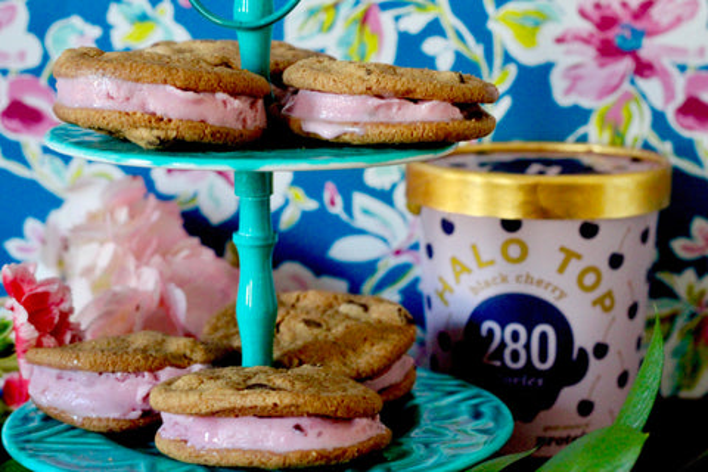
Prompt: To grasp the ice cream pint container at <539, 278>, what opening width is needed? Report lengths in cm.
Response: About 9.3 centimetres.

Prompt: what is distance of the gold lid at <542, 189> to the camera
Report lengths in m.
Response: About 0.549 metres.

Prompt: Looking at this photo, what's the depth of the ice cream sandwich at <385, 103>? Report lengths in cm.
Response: About 46.0 centimetres.

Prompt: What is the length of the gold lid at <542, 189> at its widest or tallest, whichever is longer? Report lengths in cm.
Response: About 10.2 centimetres.

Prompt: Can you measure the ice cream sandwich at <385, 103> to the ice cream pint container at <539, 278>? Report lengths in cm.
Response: About 13.3 centimetres.

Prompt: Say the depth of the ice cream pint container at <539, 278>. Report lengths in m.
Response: About 0.561 metres.

